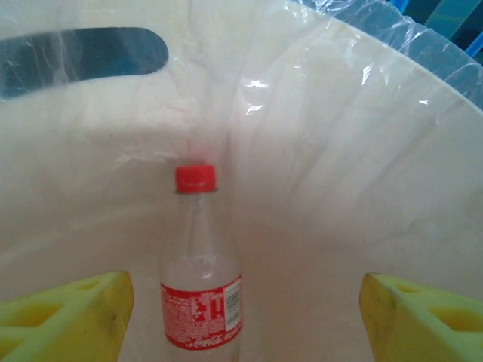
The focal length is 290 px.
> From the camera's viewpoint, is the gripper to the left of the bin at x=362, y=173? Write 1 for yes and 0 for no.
1
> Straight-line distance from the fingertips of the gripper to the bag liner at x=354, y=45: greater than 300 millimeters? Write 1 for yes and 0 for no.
0
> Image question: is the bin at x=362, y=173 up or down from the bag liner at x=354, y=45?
down
